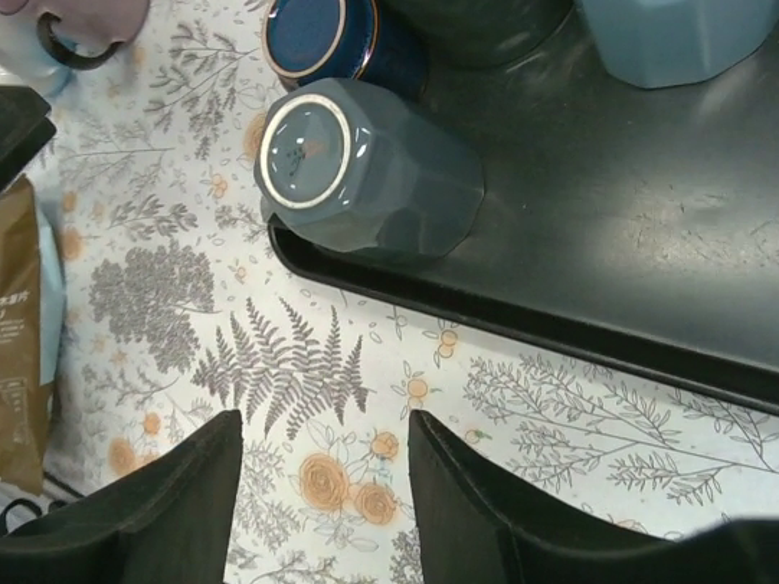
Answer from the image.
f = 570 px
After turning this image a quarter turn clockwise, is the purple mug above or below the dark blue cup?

Above

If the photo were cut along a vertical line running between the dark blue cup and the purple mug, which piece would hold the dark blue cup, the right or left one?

Right

